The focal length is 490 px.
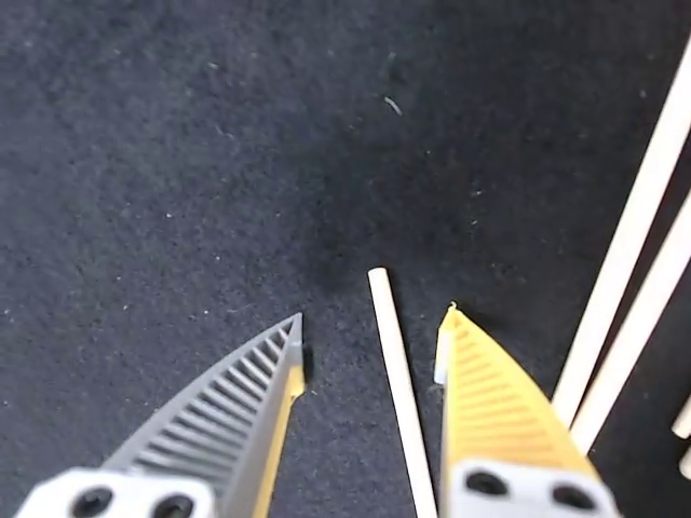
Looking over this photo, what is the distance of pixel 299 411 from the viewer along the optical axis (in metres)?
0.17

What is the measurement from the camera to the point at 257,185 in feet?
0.52

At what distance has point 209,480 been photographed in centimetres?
8.0

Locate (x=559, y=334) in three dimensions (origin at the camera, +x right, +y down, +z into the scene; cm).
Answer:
(6.2, 2.2, 14.1)

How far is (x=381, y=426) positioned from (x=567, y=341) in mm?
65

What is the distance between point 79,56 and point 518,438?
174mm

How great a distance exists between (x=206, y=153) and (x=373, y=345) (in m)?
0.08

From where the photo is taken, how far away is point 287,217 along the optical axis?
0.509ft

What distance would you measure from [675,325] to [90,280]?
19.2 centimetres

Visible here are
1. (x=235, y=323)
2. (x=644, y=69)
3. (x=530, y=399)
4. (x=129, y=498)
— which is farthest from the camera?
(x=235, y=323)

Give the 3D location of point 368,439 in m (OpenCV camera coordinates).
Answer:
(0.009, 0.062, 0.167)

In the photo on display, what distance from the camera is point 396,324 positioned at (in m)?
0.15

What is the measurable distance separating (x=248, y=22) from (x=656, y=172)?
123 millimetres

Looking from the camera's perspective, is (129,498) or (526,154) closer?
(129,498)

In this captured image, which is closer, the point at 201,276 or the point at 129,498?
the point at 129,498

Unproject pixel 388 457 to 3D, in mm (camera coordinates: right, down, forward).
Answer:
(15, 68, 166)

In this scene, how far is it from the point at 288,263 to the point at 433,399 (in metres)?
0.06

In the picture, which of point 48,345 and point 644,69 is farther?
point 48,345

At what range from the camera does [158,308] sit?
0.584 ft

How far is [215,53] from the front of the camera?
0.502ft

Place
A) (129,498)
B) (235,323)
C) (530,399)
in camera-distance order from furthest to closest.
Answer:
(235,323) > (530,399) > (129,498)

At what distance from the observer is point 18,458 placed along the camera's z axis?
212mm

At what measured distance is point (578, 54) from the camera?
0.421ft
